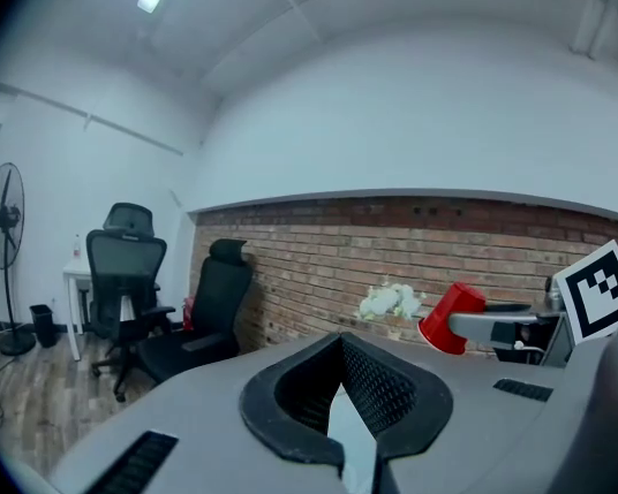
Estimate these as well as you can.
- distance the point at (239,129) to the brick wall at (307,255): 1.45 meters
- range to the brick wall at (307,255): 1.03 meters
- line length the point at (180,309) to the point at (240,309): 1.23 meters
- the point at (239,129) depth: 1.50 meters
